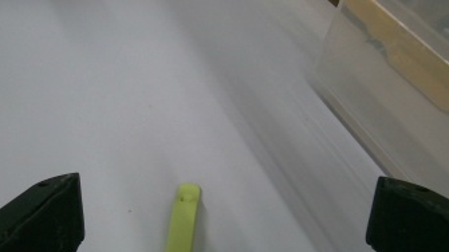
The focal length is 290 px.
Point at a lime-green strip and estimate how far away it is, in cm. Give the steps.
Pixel: (180, 245)
Endpoints: (166, 245), (193, 250)
Size in pixels = sqrt((193 - 166)**2 + (250 - 245)**2) = 27 px
True size ~ 1.5 cm
Distance = focal length * true size / size in pixels = 290 * 1.5 / 27 = 16.1 cm
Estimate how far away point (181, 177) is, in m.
0.178
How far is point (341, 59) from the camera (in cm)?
15.5
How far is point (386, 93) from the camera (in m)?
0.139
